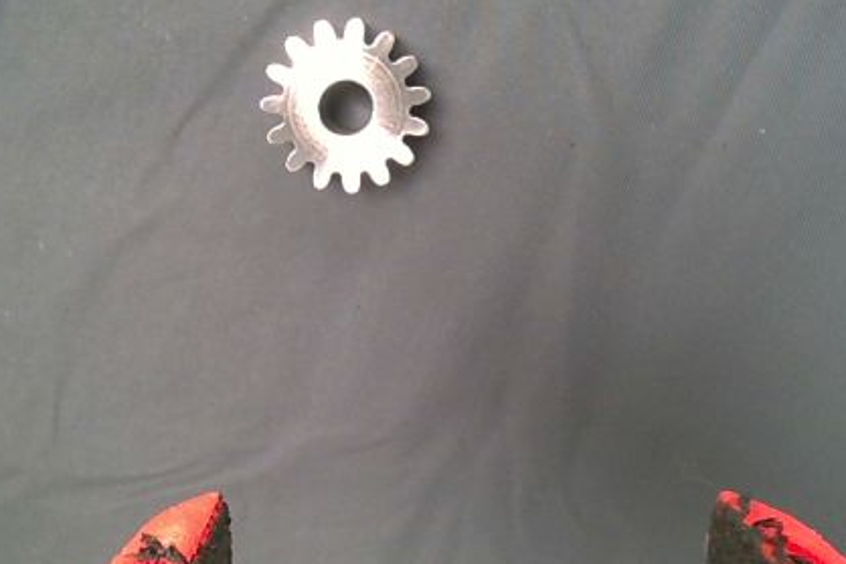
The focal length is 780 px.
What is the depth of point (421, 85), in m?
0.250
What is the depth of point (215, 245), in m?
0.269
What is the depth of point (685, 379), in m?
0.277
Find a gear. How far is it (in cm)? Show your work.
Position in the image: (326, 63)
Edges: (341, 178), (350, 18)
Span in pixels = √((350 - 341)² + (178 - 18)²) = 160 px
True span ≈ 4.9 cm
Distance = focal length × true span / span in pixels = 780 × 4.9 / 160 = 23.9 cm
